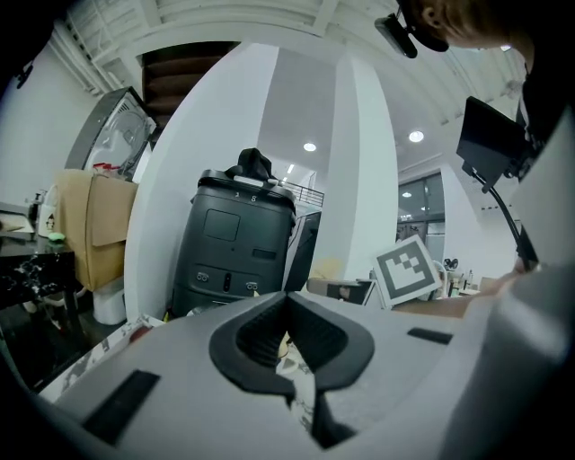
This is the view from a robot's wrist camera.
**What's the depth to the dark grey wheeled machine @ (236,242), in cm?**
About 58.0cm

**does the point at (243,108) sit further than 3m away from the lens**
No

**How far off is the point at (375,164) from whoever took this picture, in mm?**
About 403mm

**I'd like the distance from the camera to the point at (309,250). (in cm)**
About 90.6cm

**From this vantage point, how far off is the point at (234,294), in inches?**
About 22.2in

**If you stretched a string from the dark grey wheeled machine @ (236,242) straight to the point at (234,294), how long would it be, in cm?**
About 24.4cm

